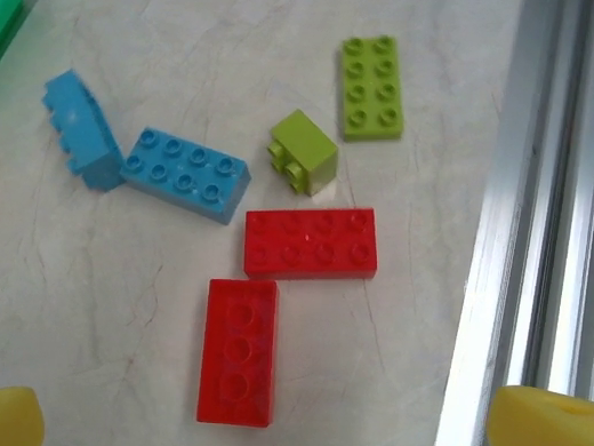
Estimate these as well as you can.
Measured from the fingertips, the crosswise red brick near (x=311, y=243) is 13.2cm away.
In the wrist camera image, the vertical offset of the long lime brick near (x=372, y=88) from the gripper's pointing line is 3.9cm up.
From the hand's current position, the tipped blue brick near (x=79, y=126) is to the left.
Relative to where the gripper currently aims, the small lime brick near (x=304, y=151) lies 2.1cm right and 1.6cm up.
The Euclidean distance from the gripper fingertips to the lengthwise red brick near (x=237, y=352) is 11.2cm.
To aim the arm at the flat blue brick near (x=185, y=172), jog it 4.0cm left and 0.2cm up.
